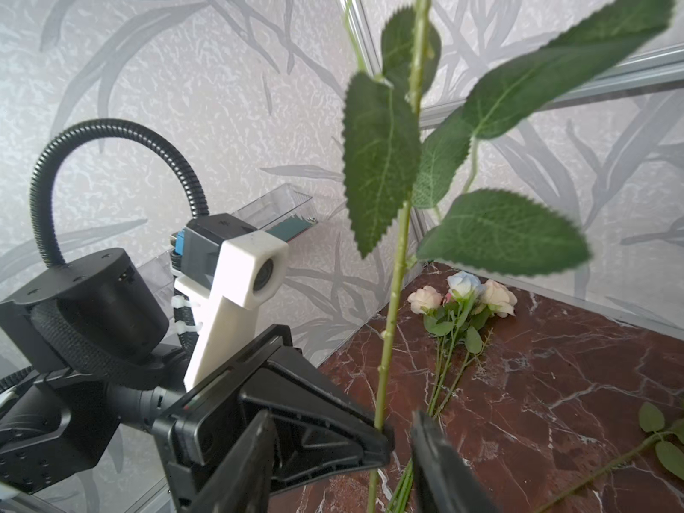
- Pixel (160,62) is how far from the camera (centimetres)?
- Around 50.3 centimetres.
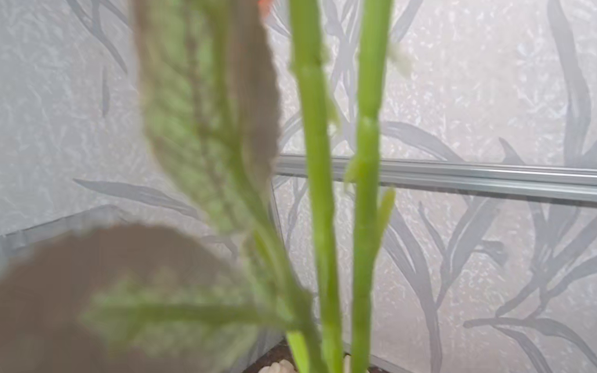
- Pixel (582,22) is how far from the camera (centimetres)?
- Around 41.9 centimetres.
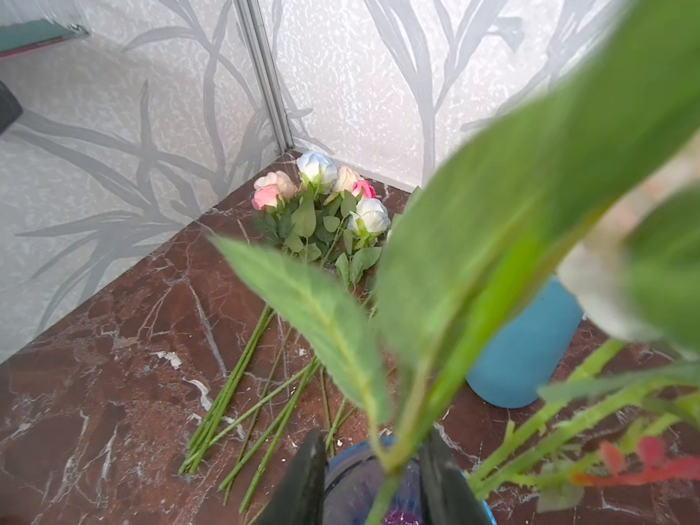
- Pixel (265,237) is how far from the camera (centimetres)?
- Around 62.6 centimetres.
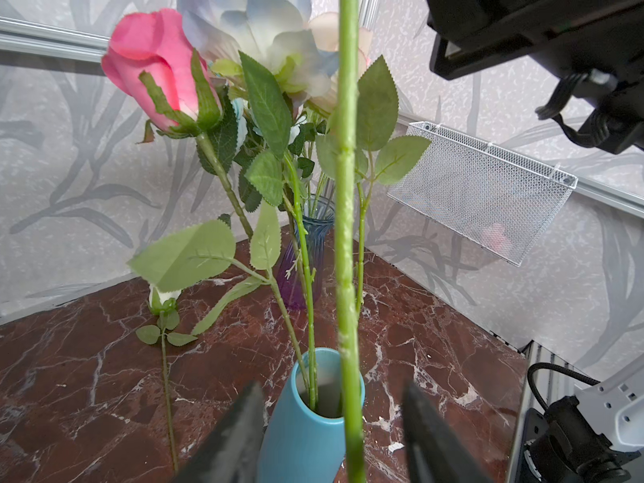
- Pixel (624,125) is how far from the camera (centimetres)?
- Around 15.0 centimetres.
